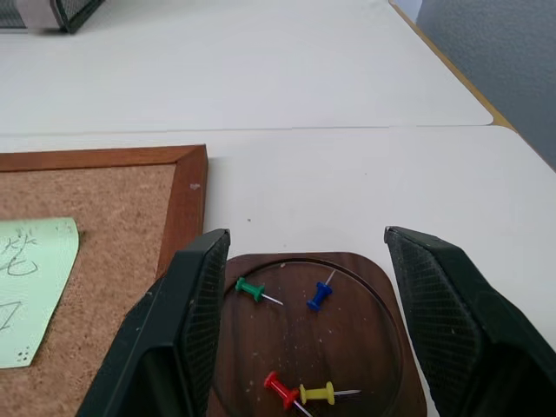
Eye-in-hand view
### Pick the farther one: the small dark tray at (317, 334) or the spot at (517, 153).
spot at (517, 153)

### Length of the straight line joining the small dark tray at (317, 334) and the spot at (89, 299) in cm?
10.5

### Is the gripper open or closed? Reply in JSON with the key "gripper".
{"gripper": "open"}

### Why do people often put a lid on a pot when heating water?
A lid traps heat and steam, so the water comes to a boil faster.

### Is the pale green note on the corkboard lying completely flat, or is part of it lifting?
The right side of the pale green note is curling up slightly from the corkboard.

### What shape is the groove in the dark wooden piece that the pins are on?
The groove is round, like a circle.

